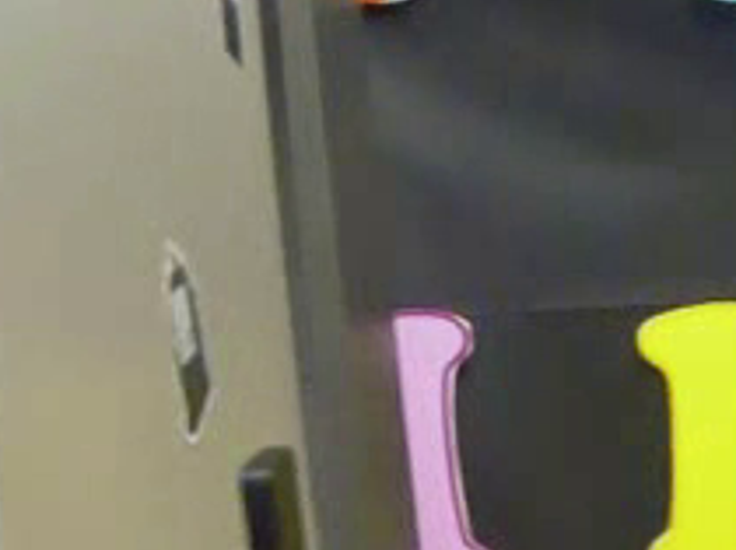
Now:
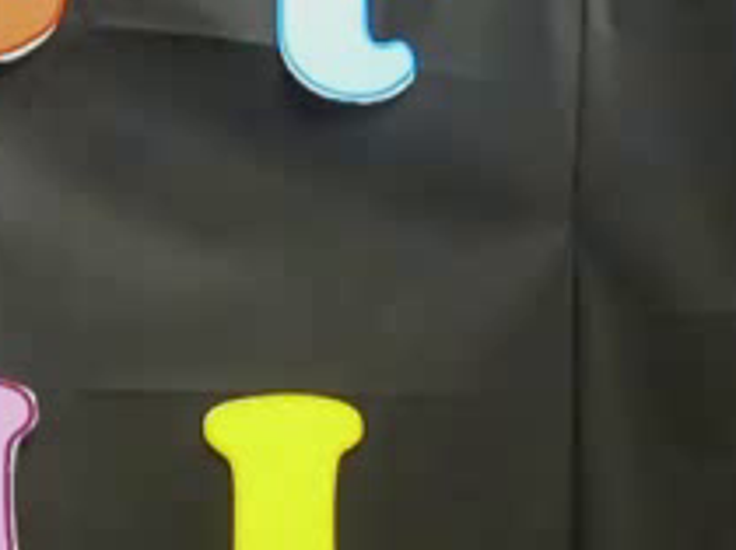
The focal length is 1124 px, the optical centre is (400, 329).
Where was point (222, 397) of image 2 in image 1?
[655, 310]
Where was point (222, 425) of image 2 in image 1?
[656, 338]
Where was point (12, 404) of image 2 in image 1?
[445, 334]
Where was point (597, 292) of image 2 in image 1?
out of view
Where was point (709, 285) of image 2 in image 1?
out of view
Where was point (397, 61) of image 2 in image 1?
out of view
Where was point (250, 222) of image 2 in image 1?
[670, 134]
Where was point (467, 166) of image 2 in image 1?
out of view
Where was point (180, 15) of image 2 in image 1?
out of view
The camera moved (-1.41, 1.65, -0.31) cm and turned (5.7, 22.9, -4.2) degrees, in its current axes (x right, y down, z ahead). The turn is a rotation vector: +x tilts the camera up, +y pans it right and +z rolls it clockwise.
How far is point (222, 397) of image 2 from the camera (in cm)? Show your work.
Same point in image 1: (655, 310)
Lens distortion: too large to triangulate
Depth ~ 101.6 cm
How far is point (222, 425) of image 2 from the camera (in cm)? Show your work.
Same point in image 1: (656, 338)
Lens distortion: too large to triangulate
Depth ~ 101.4 cm
